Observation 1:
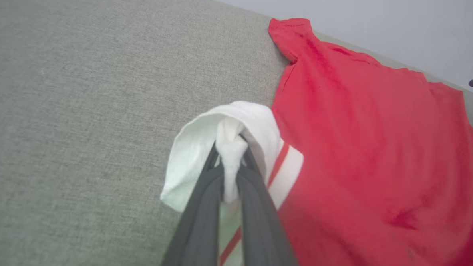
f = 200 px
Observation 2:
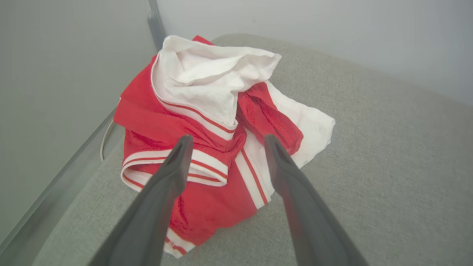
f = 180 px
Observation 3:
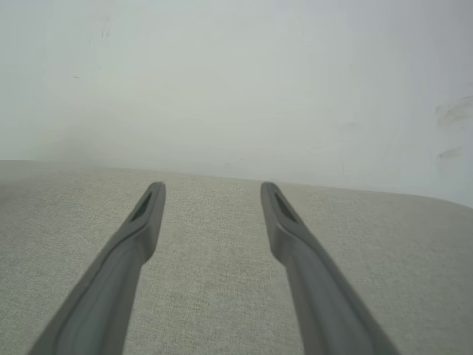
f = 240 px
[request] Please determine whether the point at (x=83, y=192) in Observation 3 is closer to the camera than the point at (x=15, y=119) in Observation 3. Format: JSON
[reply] {"estimate": true}
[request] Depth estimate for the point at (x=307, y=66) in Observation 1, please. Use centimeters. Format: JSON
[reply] {"estimate_cm": 23.0}
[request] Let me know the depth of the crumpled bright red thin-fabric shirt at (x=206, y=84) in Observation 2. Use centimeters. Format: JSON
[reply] {"estimate_cm": 19.1}
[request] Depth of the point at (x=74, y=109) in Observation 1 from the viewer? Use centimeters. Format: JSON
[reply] {"estimate_cm": 14.0}
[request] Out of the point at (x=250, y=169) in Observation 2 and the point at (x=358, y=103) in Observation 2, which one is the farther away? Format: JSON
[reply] {"estimate": "point at (x=358, y=103) in Observation 2"}
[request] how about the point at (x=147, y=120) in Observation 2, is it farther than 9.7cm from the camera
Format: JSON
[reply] {"estimate": true}
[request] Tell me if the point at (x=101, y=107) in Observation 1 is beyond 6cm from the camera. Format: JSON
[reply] {"estimate": true}
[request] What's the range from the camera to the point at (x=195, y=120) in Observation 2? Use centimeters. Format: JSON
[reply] {"estimate_cm": 19.5}
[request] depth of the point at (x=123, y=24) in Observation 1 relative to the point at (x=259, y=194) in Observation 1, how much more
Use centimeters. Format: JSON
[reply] {"estimate_cm": 13.5}
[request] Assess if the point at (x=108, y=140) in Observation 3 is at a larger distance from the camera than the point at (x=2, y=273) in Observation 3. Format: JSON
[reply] {"estimate": true}
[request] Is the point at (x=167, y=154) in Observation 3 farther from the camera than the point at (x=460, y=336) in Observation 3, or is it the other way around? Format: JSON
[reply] {"estimate": "point at (x=167, y=154) in Observation 3"}
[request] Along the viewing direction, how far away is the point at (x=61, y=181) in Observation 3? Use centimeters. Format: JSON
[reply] {"estimate_cm": 41.4}
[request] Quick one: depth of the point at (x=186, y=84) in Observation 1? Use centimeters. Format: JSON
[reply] {"estimate_cm": 17.8}
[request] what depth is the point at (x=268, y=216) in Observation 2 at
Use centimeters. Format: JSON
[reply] {"estimate_cm": 17.6}
